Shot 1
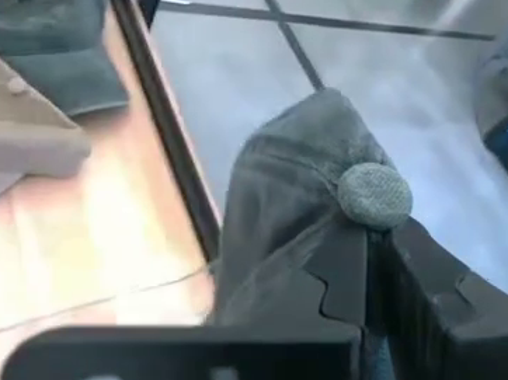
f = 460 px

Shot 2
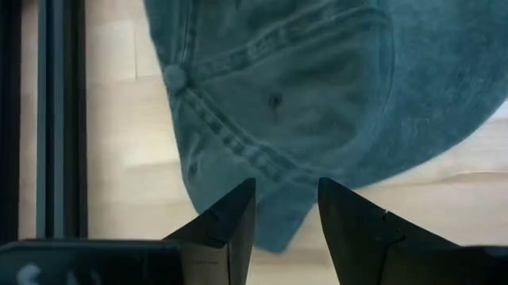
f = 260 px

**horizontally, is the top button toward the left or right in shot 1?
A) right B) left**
A) right

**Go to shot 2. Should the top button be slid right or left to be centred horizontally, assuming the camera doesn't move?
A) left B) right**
B) right

